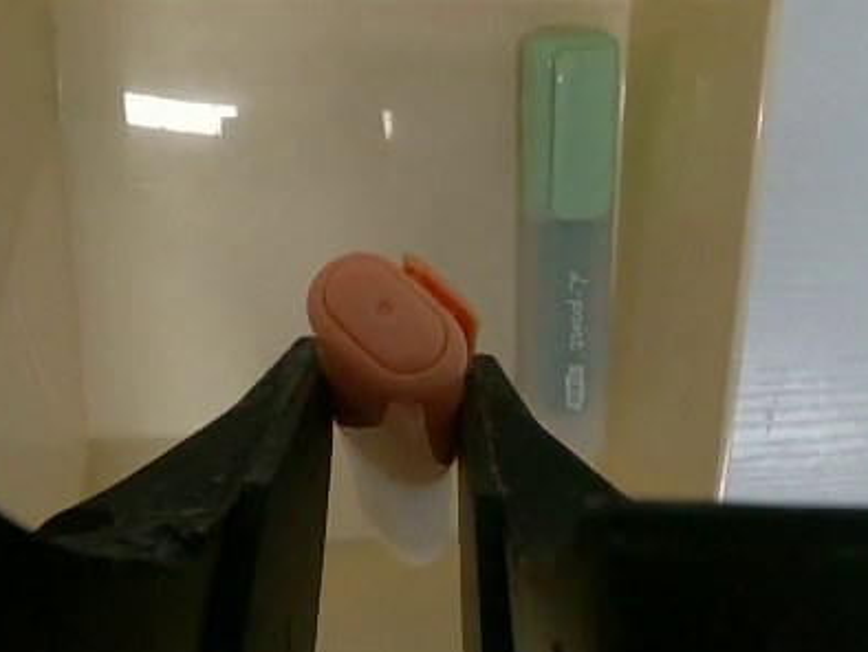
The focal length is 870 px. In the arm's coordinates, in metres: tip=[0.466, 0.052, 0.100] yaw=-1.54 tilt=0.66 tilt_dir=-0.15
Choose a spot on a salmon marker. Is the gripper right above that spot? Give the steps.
Salmon marker: pixel (386, 353)
Going straight down, the gripper lands at: (396, 366)
Offset right in the image ≈ -0.003 m
Offset up in the image ≈ 0.008 m
Image right, in the arm's axes = (cos(yaw), sin(yaw)) = (cos(-1.54), sin(-1.54)) = (0.031, -1.000)
Image up, in the arm's axes = (-sin(yaw), cos(yaw)) = (1.000, 0.031)
Move = offset right × image right + offset up × image up = -0.003 × (0.031, -1.000) + 0.008 × (1.000, 0.031) = (0.008, 0.003) m
Target = tip + move = (0.466, 0.052) + (0.008, 0.003) = (0.474, 0.055) m
Distance to move = √(0.008² + 0.003²) = 0.009 m
Lined up (within 0.02 m)? 0.009 < 0.02, so yes
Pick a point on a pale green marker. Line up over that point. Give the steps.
Pale green marker: pixel (567, 230)
Going straight down, the gripper lands at: (396, 366)
Offset right in the image ≈ 0.050 m
Offset up in the image ≈ 0.009 m
Image right, in the arm's axes = (cos(yaw), sin(yaw)) = (cos(-1.54), sin(-1.54)) = (0.031, -1.000)
Image up, in the arm's axes = (-sin(yaw), cos(yaw)) = (1.000, 0.031)
Move = offset right × image right + offset up × image up = 0.050 × (0.031, -1.000) + 0.009 × (1.000, 0.031) = (0.011, -0.050) m
Target = tip + move = (0.466, 0.052) + (0.011, -0.050) = (0.477, 0.002) m
Distance to move = √(0.011² + (-0.050)²) = 0.051 m
Lined up to begin with (within 0.02 m)? 0.051 ≥ 0.02, so no
